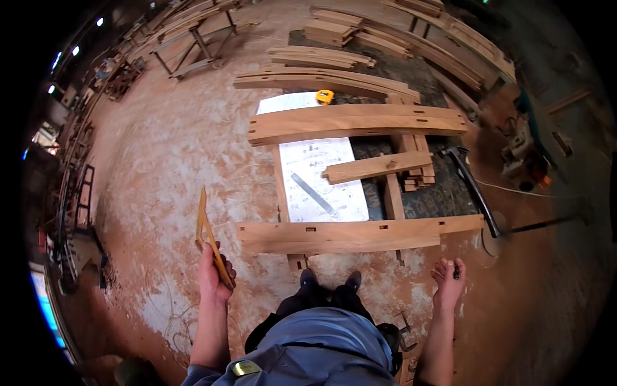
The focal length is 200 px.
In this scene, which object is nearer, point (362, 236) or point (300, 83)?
point (362, 236)

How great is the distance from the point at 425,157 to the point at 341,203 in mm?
294

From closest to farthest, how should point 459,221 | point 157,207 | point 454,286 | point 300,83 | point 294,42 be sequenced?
point 454,286 < point 459,221 < point 300,83 < point 294,42 < point 157,207

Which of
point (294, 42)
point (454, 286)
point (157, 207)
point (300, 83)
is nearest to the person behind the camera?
point (454, 286)

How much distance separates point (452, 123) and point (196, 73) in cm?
267.7

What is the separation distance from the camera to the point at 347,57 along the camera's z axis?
29.39 inches

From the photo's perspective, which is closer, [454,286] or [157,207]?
[454,286]

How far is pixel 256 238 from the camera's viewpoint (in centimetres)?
45.7

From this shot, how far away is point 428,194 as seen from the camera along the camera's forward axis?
2.060ft

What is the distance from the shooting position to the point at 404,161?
527mm

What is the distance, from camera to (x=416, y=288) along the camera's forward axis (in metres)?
1.169

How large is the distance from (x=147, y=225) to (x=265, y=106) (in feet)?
5.522

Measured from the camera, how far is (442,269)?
1.427ft

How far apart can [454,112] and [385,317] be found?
125.6 centimetres

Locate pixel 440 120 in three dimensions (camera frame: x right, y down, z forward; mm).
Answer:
(392, -260, 548)

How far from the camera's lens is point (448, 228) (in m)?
0.481

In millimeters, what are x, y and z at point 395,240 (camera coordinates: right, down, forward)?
(180, 109, 474)

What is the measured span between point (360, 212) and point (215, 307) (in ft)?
1.393

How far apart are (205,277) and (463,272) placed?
0.587m

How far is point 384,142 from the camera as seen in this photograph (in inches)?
26.51

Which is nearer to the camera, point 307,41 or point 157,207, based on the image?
point 307,41

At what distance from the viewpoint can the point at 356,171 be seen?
52.2cm

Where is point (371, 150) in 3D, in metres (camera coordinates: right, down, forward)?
(0.164, -0.165, 0.664)
